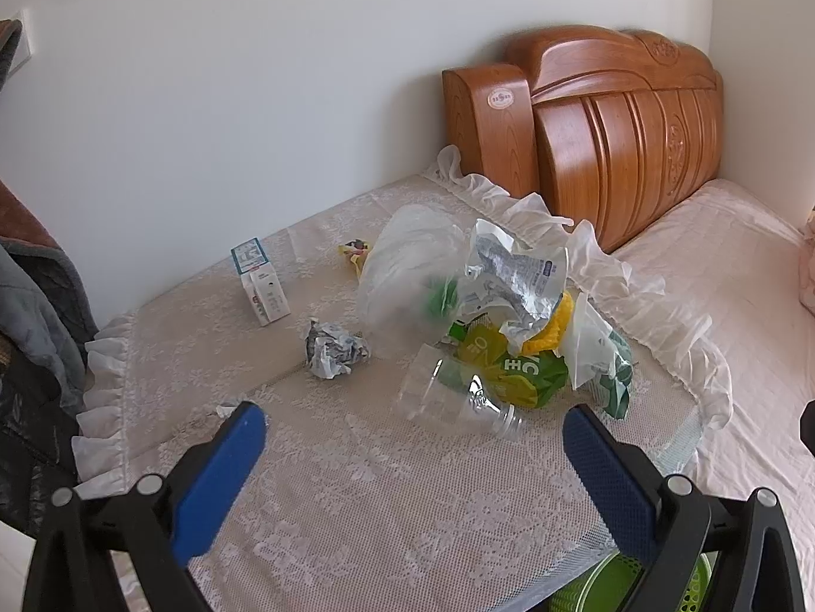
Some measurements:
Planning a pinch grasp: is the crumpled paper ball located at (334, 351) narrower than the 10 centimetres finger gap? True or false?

true

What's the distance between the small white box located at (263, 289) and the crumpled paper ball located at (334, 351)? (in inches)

5.1 inches

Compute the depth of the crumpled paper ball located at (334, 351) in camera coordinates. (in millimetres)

335 millimetres

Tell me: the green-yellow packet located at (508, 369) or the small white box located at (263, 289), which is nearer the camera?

the green-yellow packet

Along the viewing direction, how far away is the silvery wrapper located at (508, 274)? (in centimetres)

29.2 centimetres

